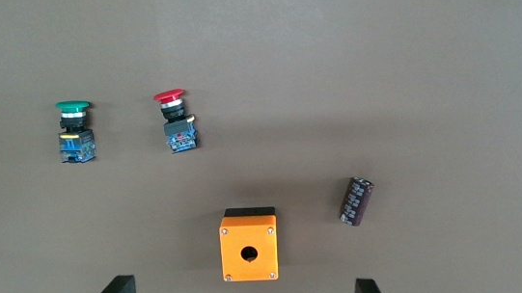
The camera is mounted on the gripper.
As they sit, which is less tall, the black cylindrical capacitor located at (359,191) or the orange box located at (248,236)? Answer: black cylindrical capacitor
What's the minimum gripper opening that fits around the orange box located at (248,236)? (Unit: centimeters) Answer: 7.3
